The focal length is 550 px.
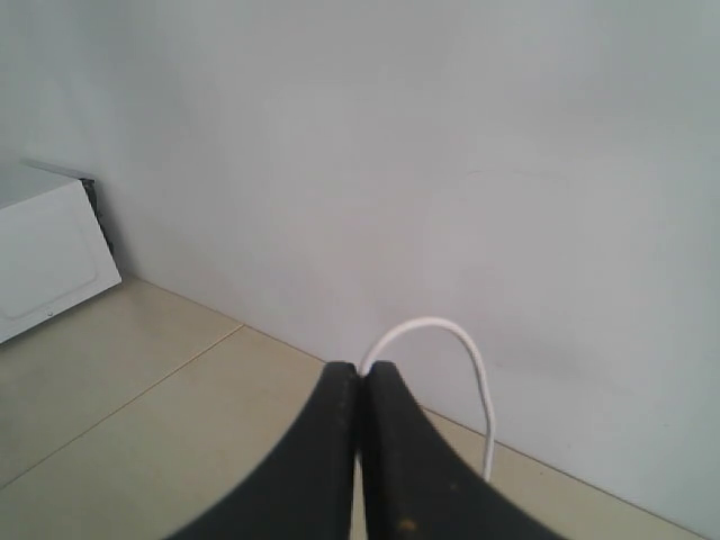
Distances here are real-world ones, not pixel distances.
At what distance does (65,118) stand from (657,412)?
3.764ft

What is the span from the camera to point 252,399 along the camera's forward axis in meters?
0.838

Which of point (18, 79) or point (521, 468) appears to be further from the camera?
point (18, 79)

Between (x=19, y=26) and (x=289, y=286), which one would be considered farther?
(x=19, y=26)

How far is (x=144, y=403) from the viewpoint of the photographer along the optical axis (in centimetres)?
87.6

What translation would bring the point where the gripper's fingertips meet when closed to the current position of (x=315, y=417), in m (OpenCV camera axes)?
(-0.006, -0.004, -0.029)

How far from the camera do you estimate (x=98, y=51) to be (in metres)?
0.921

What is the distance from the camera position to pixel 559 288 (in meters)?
0.529

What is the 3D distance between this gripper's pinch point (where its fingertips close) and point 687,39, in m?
0.376

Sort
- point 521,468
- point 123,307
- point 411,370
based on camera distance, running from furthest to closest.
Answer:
point 123,307 → point 411,370 → point 521,468

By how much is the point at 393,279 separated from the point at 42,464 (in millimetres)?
573

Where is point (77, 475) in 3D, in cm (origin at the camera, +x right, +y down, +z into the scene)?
(-38.3, 31.0, 76.4)

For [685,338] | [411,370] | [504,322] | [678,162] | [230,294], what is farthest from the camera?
[230,294]

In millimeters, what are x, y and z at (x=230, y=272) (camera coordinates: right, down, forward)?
(-223, 44, 970)

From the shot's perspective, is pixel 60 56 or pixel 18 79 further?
pixel 18 79

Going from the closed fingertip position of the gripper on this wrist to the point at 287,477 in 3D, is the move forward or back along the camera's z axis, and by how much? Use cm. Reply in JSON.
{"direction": "back", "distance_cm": 4.6}

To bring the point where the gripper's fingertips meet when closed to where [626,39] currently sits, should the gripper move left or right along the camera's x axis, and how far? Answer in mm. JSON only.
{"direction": "right", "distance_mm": 191}

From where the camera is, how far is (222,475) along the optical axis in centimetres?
72.0

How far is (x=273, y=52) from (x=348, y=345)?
419 mm

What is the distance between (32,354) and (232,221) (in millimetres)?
515

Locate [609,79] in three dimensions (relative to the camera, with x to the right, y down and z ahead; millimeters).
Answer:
(187, -126, 417)

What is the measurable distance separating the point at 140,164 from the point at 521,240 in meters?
0.743

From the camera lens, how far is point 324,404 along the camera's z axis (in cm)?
9.5

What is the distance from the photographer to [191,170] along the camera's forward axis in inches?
35.20

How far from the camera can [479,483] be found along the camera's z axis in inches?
2.92

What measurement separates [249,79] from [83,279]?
72.3 cm

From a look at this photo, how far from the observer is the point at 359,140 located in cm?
61.6
